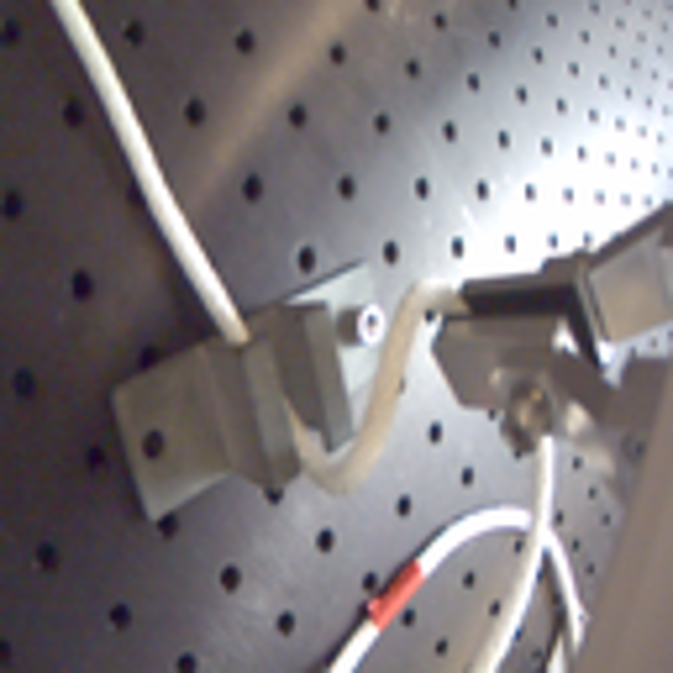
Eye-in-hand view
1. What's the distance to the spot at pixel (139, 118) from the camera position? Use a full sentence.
The estimated depth of the spot at pixel (139, 118) from the camera is 141 mm.
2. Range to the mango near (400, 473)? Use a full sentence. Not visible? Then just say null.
null
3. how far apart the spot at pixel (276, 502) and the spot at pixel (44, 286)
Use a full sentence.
Measured point to point, the spot at pixel (276, 502) and the spot at pixel (44, 286) are 85 mm apart.
